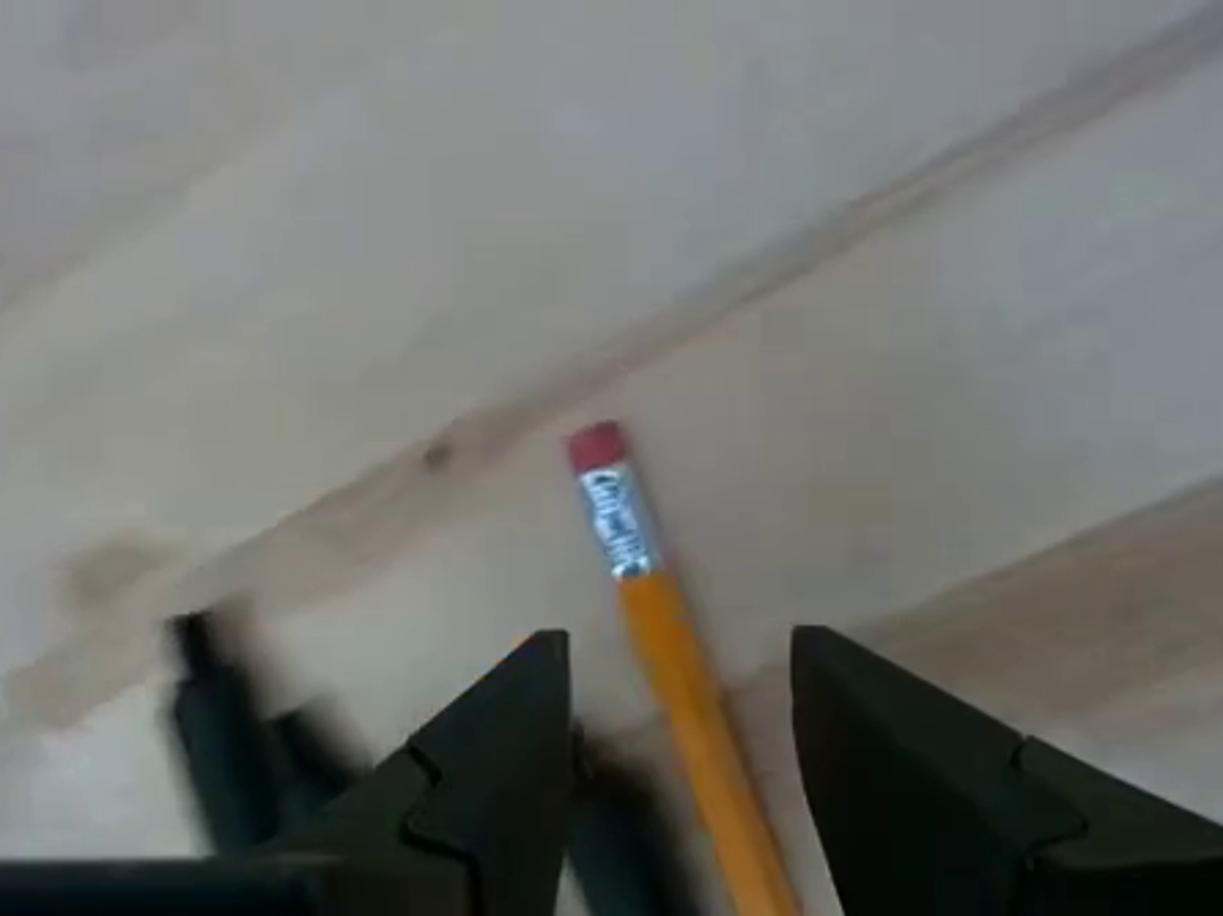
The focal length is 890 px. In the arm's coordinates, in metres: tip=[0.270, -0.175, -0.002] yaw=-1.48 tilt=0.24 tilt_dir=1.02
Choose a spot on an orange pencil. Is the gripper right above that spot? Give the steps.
Orange pencil: pixel (667, 659)
Where the gripper would land: (677, 642)
Offset right in the picture ≈ -0.001 m
Offset up in the picture ≈ -0.002 m
Picture right, in the arm's axes = (cos(yaw), sin(yaw)) = (cos(-1.48), sin(-1.48)) = (0.091, -0.996)
Picture up, in the arm's axes = (-sin(yaw), cos(yaw)) = (0.996, 0.091)
Move = offset right × picture right + offset up × picture up = -0.001 × (0.091, -0.996) + (-0.002) × (0.996, 0.091) = (-0.002, 0.001) m
New position = tip + move = (0.270, -0.175) + (-0.002, 0.001) = (0.268, -0.174) m
Distance to move = √((-0.002)² + 0.001²) = 0.002 m
Lined up (within 0.02 m)? 0.002 < 0.02, so yes
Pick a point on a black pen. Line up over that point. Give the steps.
Black pen: pixel (215, 728)
Where the gripper would land: (677, 642)
Offset right in the picture ≈ -0.065 m
Offset up in the picture ≈ -0.015 m
Picture right, in the arm's axes = (cos(yaw), sin(yaw)) = (cos(-1.48), sin(-1.48)) = (0.091, -0.996)
Picture up, in the arm's axes = (-sin(yaw), cos(yaw)) = (0.996, 0.091)
Move = offset right × picture right + offset up × picture up = -0.065 × (0.091, -0.996) + (-0.015) × (0.996, 0.091) = (-0.021, 0.063) m
New position = tip + move = (0.270, -0.175) + (-0.021, 0.063) = (0.249, -0.112) m
Distance to move = √((-0.021)² + 0.063²) = 0.066 m
Lined up to begin with (within 0.02 m)? 0.066 ≥ 0.02, so no
